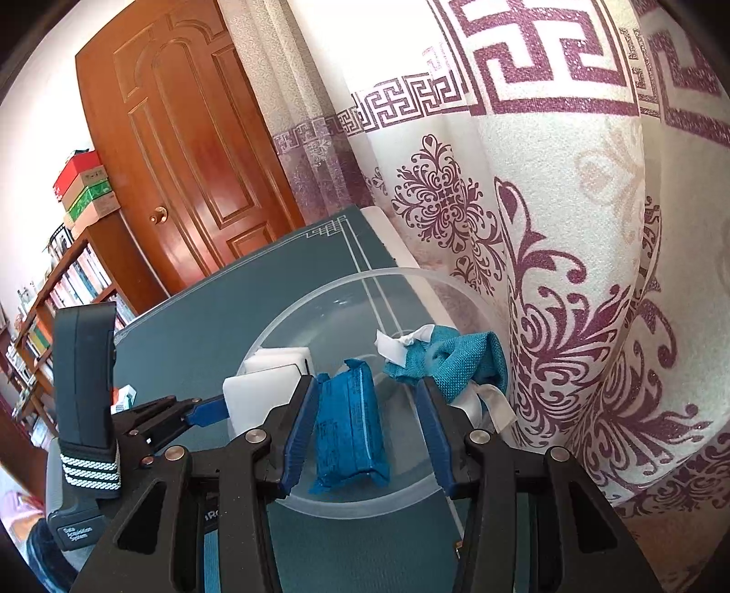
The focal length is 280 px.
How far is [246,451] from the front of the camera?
0.224 ft

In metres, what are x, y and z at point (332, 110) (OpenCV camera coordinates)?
(-0.067, -0.399, 0.458)

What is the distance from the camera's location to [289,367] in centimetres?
19.0

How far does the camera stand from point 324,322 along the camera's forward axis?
0.291 metres

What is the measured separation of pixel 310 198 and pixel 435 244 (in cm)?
37.4

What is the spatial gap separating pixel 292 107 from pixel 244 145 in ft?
1.710

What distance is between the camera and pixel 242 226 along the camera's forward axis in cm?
99.4

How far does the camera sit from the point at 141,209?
837 mm

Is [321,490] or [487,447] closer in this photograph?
[487,447]

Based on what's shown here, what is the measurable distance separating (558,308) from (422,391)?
5.8cm

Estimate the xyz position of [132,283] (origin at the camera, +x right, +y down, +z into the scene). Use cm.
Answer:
(-96.5, -10.5, 85.6)

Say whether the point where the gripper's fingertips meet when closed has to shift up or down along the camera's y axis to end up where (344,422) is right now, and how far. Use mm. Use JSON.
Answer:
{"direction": "down", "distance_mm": 36}

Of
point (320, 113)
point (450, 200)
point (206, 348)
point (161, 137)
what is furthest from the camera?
point (161, 137)

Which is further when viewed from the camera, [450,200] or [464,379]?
[450,200]

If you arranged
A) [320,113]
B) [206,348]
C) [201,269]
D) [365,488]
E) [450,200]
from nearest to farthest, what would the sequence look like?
[365,488] < [450,200] < [206,348] < [320,113] < [201,269]

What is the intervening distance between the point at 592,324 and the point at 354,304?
0.797 ft

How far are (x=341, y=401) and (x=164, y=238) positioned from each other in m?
1.180

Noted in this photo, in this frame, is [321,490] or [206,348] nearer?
[321,490]

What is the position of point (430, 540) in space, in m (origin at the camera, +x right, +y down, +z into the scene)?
(0.037, 0.135, 0.119)

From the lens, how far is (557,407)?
0.310ft

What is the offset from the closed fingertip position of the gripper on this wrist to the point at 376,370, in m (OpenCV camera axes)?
(0.007, 0.013, 0.095)

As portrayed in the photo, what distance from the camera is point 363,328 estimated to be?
0.910 feet

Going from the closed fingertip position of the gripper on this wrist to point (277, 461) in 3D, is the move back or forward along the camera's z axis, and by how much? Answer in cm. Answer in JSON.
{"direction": "back", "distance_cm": 6.0}

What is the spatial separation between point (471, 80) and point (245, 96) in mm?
1069

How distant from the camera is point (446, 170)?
0.895 ft

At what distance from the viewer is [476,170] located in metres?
0.154

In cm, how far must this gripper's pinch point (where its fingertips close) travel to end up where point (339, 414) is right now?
5.9
